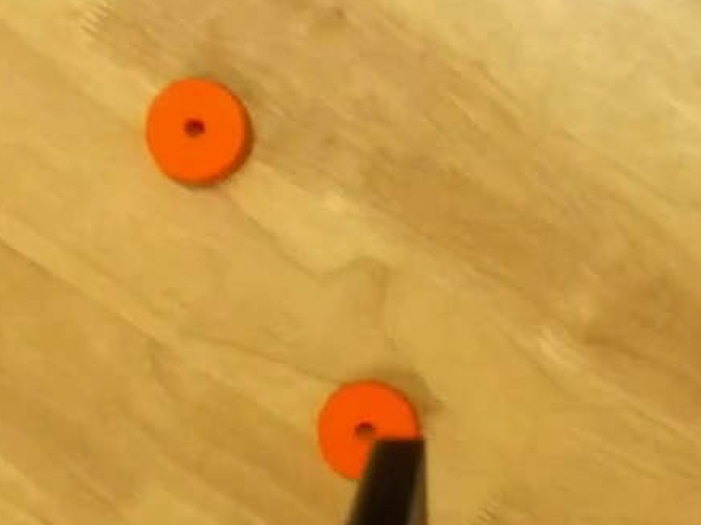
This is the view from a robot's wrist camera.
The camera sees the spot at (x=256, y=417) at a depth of 446 millimetres.
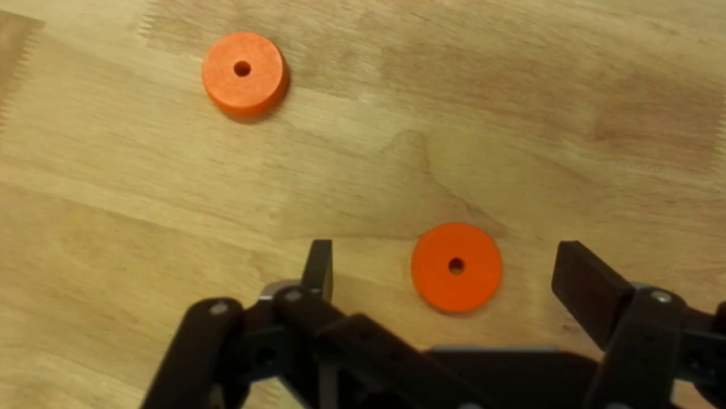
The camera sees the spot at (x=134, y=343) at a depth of 176 millimetres.
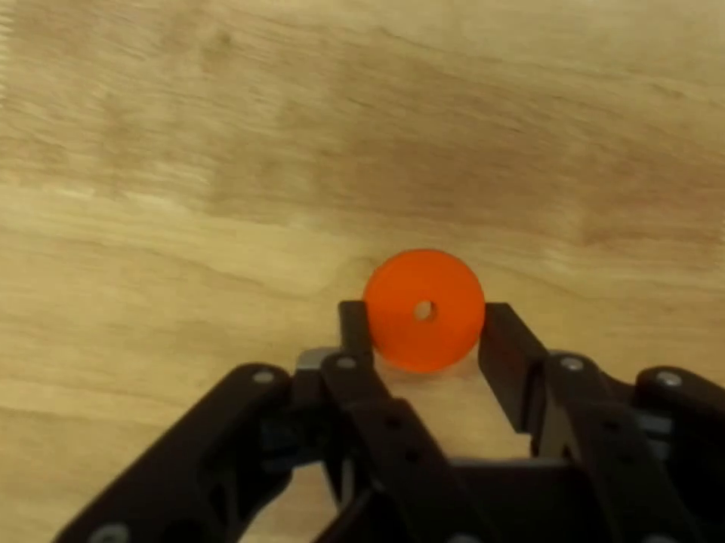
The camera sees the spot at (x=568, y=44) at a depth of 207 millimetres.
